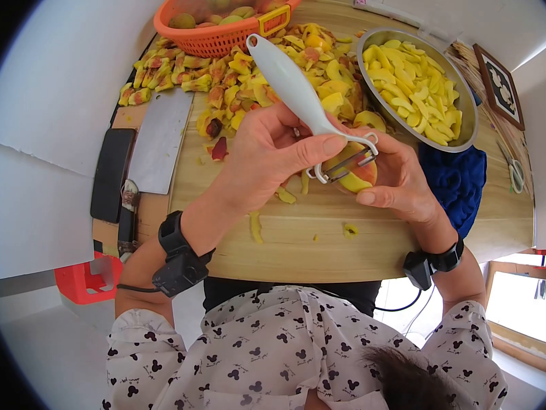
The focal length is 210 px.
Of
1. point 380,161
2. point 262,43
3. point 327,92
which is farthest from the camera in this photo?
point 327,92

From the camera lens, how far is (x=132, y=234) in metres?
0.267

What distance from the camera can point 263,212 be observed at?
283 mm

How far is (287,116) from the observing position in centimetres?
16.7

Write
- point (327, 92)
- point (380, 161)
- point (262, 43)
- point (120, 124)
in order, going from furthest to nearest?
point (120, 124), point (327, 92), point (380, 161), point (262, 43)

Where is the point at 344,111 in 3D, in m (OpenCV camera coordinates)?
(0.095, -0.127, 0.251)

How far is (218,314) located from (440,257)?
1.413 feet

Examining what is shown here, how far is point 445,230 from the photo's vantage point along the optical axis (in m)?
0.200

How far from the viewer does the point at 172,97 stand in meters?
0.299

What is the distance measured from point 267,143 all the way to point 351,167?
0.075 m

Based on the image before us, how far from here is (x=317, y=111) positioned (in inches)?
5.77

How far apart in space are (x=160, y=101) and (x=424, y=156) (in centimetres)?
45.8

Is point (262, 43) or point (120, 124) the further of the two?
point (120, 124)

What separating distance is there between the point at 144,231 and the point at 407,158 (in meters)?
0.367

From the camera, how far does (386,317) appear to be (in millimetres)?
977

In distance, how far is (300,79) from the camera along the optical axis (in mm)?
140

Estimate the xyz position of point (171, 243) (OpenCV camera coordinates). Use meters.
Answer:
(-0.108, 0.041, 0.203)

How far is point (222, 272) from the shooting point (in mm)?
279

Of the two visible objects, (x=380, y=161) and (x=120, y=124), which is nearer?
(x=380, y=161)

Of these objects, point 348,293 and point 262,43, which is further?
point 348,293

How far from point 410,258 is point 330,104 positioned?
0.778 feet

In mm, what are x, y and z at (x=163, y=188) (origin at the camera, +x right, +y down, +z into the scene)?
(-162, -23, 278)

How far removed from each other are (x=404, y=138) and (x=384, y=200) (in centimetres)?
18.5
